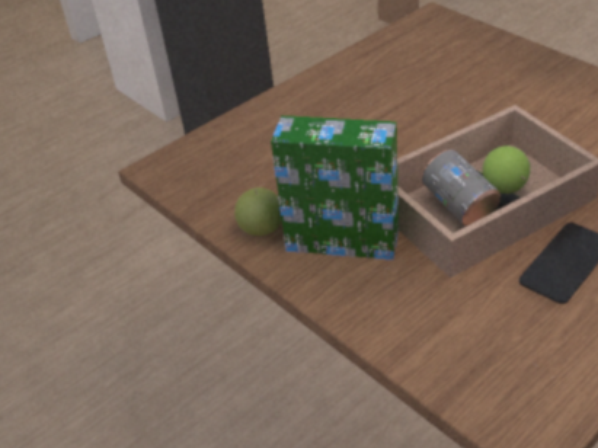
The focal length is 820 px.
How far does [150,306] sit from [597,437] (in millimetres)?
1644

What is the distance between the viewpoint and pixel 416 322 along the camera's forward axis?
1.14 meters

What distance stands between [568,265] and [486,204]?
151mm

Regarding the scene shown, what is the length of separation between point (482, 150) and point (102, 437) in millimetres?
1266

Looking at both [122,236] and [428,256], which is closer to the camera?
[428,256]

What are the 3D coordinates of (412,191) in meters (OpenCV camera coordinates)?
(0.187, -0.054, 1.347)

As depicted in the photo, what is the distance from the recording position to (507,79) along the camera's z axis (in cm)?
157.9

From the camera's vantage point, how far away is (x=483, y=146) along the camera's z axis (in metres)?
1.38

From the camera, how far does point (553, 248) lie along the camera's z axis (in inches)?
47.74

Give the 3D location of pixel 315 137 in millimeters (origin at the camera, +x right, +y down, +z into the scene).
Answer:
(22, -120, 1133)

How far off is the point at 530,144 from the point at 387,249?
346 mm

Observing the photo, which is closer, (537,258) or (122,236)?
(537,258)

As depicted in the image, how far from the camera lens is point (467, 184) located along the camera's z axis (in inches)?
48.50

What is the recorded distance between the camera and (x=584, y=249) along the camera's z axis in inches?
47.40

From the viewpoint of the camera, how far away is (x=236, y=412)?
212.5cm

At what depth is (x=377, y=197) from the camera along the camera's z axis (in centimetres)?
116.1

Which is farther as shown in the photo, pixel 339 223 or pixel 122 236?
pixel 122 236
